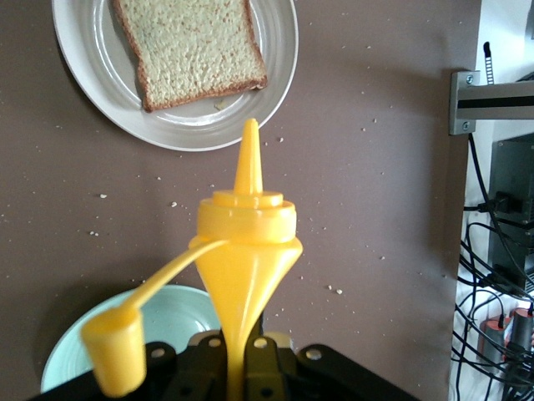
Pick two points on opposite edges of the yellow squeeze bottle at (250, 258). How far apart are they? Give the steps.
Physical size ≈ 4.0 cm
Edge pixels: (198, 271), (301, 246)
Size in the image = √((301 - 198)² + (271 - 246)²) = 106 px
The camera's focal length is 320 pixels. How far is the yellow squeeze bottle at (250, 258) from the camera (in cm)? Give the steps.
Distance = focal length × physical size / size in the image = 320 × 4.0 / 106 = 12.1 cm
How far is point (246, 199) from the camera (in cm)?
12.5
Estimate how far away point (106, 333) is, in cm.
7.4
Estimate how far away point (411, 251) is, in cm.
46.5
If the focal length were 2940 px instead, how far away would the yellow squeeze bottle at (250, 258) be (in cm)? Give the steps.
Distance = focal length × physical size / size in the image = 2940 × 4.0 / 106 = 110.9 cm
